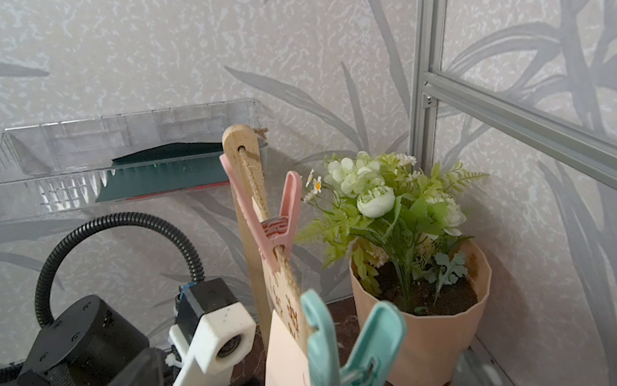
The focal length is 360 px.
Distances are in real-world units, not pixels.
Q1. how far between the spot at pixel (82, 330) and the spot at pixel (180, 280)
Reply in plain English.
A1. Around 438 millimetres, point to point.

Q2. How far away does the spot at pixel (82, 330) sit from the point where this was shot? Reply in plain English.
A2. 259 millimetres or so.

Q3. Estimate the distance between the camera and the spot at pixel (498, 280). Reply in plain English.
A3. 577 millimetres, roughly.

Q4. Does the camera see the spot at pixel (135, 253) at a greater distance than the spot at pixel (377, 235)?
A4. Yep.

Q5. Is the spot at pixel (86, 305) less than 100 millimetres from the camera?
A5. Nope.

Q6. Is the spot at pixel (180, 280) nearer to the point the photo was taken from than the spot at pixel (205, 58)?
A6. Nope.

